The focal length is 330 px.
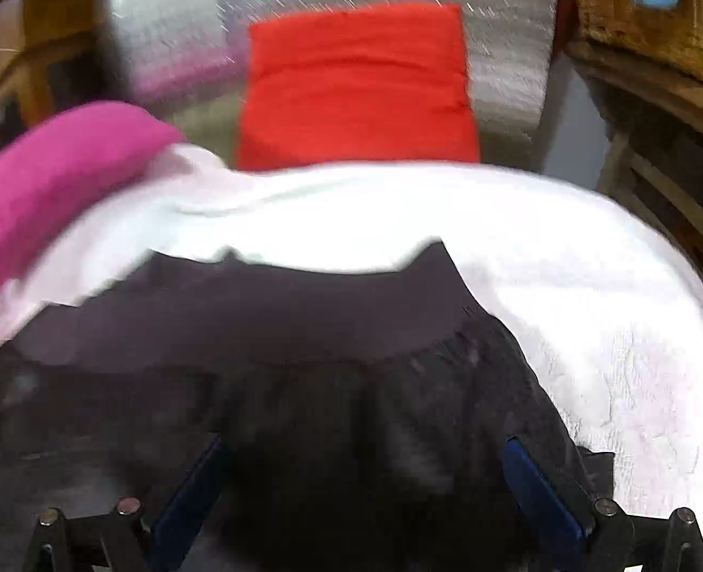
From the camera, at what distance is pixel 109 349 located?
17.3cm

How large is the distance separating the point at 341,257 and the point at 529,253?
17.4cm

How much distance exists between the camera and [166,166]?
360 mm

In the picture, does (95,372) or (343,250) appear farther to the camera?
(343,250)

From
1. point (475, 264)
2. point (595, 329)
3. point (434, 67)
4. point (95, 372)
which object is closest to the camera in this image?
point (95, 372)

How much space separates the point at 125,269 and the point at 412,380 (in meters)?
0.318

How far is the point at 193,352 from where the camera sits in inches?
6.74

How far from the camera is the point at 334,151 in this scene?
44.0 centimetres

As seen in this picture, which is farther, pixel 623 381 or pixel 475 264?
pixel 475 264

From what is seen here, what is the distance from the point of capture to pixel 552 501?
6.1 centimetres

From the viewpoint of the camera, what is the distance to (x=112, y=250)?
11.58 inches

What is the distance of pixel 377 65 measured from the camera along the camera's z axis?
1.427 feet

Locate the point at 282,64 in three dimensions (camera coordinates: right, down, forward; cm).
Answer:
(-11.5, -37.3, 45.3)

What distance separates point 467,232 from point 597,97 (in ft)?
2.042

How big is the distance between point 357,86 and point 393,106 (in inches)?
2.50

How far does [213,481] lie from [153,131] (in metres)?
0.346

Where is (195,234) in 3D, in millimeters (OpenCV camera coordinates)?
(-173, -63, 339)

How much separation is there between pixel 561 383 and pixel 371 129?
40.5 centimetres

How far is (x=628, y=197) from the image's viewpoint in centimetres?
57.1

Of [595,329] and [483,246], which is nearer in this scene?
[595,329]

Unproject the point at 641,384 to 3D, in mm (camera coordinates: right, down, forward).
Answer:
(216, 63, 167)

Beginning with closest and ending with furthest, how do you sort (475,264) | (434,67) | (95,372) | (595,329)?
(95,372), (595,329), (475,264), (434,67)

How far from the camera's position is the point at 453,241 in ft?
0.957
